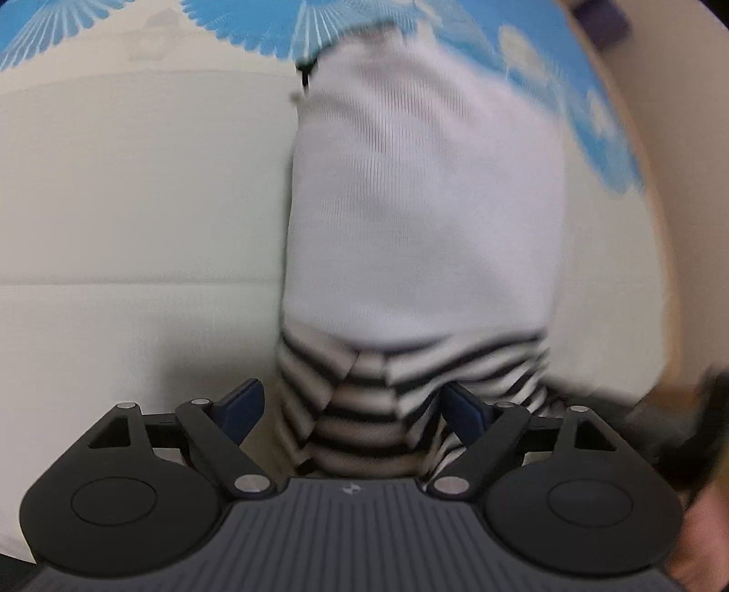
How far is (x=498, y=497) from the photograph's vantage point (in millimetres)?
53

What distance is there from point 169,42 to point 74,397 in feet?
0.839

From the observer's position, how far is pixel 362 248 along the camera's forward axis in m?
0.153

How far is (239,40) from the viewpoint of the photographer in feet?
0.664

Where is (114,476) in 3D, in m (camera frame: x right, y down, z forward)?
(-0.051, 0.036, 0.051)

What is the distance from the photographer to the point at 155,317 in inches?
5.99

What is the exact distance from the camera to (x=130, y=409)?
0.085 metres

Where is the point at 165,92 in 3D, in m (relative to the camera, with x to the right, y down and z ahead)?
(-0.130, -0.144, 0.170)

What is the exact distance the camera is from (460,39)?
13.09 inches

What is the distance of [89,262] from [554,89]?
0.677 metres

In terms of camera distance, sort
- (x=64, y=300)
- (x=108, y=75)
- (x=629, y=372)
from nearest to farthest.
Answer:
(x=64, y=300)
(x=108, y=75)
(x=629, y=372)

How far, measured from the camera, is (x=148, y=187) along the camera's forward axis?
0.163 meters

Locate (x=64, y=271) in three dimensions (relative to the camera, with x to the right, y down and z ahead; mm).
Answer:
(-157, -18, 132)

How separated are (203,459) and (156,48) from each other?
0.904 feet

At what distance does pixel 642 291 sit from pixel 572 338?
33.4 cm

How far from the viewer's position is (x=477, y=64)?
335mm

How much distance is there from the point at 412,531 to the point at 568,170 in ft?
1.652

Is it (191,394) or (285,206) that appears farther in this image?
(285,206)

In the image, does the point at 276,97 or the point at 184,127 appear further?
the point at 276,97

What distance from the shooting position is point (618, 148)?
0.542 m

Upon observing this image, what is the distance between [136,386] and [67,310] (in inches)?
2.22

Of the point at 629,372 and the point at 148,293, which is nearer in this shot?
the point at 148,293

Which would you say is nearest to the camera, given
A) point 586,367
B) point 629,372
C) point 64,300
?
point 64,300
